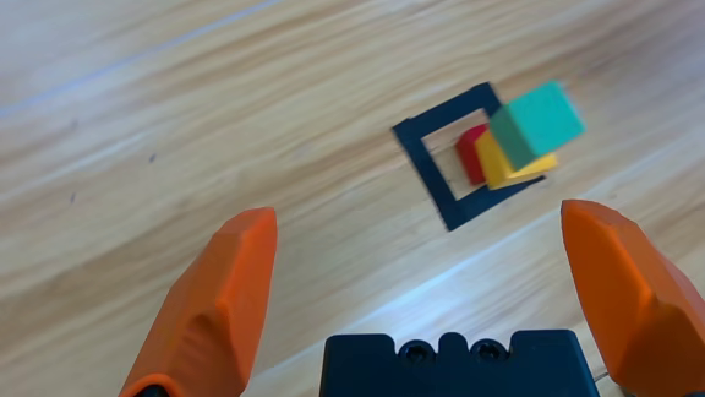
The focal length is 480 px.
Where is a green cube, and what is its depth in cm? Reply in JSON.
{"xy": [534, 124], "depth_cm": 30.4}
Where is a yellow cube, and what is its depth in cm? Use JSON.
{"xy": [498, 173], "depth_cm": 36.4}
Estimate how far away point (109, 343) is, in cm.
36.1
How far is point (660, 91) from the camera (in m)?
0.454
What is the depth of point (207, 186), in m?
0.394
